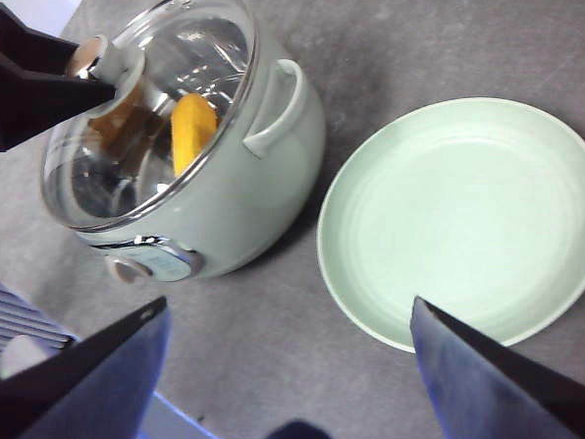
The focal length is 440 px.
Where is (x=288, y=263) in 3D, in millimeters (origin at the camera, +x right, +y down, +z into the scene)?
(-4, 40, 403)

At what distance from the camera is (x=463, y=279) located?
1.032ft

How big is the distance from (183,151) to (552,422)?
0.373 m

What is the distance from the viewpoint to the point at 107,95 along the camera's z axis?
13.15 inches

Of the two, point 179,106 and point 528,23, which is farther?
point 179,106

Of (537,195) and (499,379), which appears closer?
(499,379)

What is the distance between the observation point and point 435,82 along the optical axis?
40.3 cm

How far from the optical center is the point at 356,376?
0.329 m

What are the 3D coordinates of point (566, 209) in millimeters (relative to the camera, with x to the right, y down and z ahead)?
(183, -7, 297)

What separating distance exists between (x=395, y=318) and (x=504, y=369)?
242mm

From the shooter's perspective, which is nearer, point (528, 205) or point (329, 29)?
point (528, 205)

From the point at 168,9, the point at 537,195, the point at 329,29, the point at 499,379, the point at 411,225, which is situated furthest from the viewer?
the point at 329,29

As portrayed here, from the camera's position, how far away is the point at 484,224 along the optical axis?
323 mm

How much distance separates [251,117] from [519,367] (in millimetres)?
263

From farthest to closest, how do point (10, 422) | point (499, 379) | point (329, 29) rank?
point (329, 29) → point (499, 379) → point (10, 422)

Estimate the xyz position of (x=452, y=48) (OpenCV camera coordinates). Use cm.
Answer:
(14.6, -15.7, 40.9)

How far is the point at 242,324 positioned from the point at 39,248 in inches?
15.32

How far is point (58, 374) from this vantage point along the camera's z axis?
0.275 ft

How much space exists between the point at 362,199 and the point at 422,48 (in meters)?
0.167

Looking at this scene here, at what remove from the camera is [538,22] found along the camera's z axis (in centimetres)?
37.4

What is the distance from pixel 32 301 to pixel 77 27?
2.032ft

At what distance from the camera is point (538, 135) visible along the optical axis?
0.317 meters

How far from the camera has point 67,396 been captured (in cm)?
7.8
